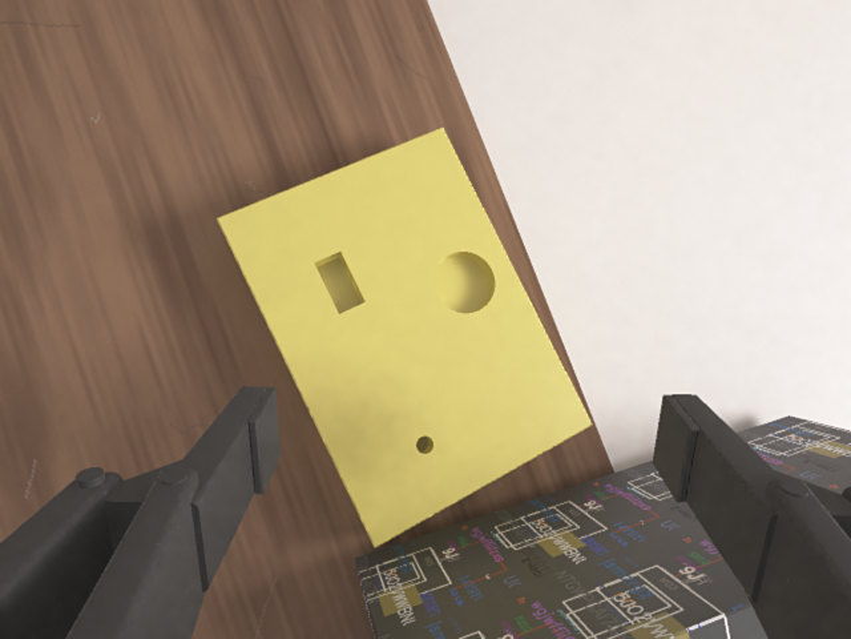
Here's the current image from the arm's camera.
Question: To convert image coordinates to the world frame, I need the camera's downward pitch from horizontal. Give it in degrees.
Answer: 77 deg

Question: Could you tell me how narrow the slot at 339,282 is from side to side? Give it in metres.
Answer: 0.010 m

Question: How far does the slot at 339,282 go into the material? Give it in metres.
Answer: 0.008 m

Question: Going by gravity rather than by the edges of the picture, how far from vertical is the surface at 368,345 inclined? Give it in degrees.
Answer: 90 deg

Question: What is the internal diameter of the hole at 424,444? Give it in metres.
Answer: 0.006 m

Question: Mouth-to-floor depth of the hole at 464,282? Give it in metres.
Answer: 0.007 m

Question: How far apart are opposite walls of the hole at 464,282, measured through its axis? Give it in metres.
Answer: 0.021 m

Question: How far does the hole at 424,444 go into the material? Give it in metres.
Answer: 0.009 m

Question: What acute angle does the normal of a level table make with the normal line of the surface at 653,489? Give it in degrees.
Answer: 79 deg

